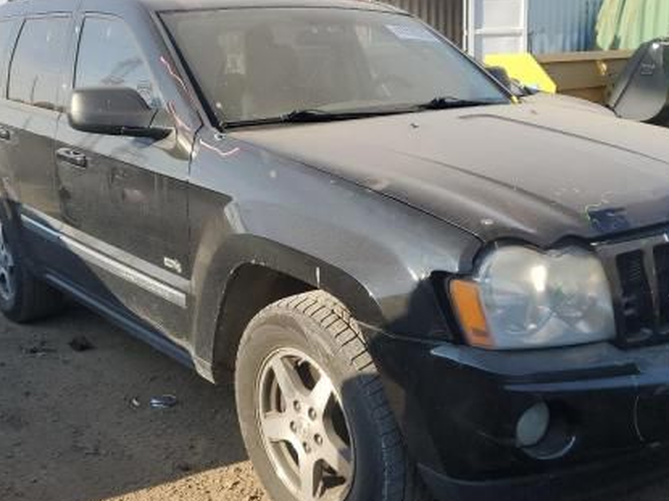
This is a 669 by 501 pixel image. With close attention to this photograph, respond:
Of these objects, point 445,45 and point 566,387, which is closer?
point 566,387

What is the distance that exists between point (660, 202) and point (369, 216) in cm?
87

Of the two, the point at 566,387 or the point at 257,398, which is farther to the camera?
the point at 257,398

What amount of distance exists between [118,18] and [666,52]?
6192 millimetres

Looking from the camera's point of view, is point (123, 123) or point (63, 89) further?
point (63, 89)

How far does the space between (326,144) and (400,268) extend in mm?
750

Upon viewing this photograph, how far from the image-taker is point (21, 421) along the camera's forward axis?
12.9 ft

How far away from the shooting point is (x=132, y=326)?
3806mm

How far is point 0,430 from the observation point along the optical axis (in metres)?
3.83

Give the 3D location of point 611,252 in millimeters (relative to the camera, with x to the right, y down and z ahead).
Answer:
(767, 4, 2317)

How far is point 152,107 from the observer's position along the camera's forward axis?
131 inches

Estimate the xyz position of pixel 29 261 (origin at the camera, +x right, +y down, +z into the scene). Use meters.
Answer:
(-1.67, 0.06, 4.79)

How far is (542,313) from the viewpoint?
227 centimetres

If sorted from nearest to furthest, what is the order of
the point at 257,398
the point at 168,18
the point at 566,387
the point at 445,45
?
1. the point at 566,387
2. the point at 257,398
3. the point at 168,18
4. the point at 445,45

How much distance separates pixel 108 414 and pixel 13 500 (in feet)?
2.51

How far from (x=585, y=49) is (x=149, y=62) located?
10.7 m

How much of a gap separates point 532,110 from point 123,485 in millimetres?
2294

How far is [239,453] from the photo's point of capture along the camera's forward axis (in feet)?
11.6

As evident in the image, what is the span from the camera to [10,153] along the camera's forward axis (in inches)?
183

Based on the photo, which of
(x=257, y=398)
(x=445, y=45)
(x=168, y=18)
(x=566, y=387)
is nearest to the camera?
(x=566, y=387)

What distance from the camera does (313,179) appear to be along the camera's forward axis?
105 inches

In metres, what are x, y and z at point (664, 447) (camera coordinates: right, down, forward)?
(0.93, 0.55, 2.33)

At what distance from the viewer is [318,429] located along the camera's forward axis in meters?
2.74
